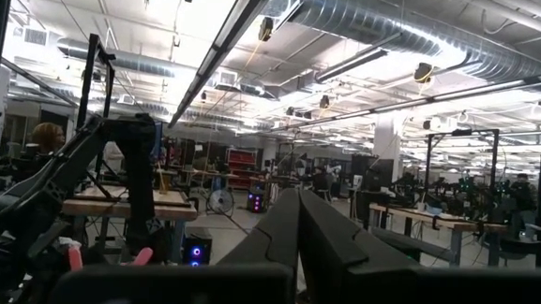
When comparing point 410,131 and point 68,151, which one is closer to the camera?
point 68,151

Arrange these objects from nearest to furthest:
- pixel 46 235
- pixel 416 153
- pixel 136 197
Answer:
pixel 46 235 < pixel 136 197 < pixel 416 153

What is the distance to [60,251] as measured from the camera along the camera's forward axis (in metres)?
0.43

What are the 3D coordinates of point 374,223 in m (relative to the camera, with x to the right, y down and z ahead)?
(1.044, 0.715, 3.028)

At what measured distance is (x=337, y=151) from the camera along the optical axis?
504.8 centimetres

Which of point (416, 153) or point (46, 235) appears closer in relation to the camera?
point (46, 235)

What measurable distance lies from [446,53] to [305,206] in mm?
3293

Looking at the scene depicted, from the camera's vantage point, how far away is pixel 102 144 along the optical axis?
1.873ft

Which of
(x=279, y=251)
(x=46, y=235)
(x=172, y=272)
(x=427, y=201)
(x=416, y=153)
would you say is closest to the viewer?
(x=172, y=272)

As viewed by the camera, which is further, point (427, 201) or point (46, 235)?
point (427, 201)

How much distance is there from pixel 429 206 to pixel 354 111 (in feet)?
7.28

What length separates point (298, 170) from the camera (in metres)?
4.74

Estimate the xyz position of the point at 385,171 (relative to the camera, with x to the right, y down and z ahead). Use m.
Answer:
(1.208, 0.206, 3.164)

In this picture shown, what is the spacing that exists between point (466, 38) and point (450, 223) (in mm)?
1709

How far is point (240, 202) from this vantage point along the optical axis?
14.520 feet

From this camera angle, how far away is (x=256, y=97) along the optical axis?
4562 millimetres

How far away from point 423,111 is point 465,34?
171.0 centimetres

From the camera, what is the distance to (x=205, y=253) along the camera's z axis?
2077 millimetres

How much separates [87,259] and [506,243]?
293.1 cm

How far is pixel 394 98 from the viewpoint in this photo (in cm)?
444.5

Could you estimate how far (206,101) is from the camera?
4548 millimetres

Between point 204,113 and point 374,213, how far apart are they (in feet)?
9.41

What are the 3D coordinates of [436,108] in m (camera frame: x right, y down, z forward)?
(2.361, -0.627, 4.288)
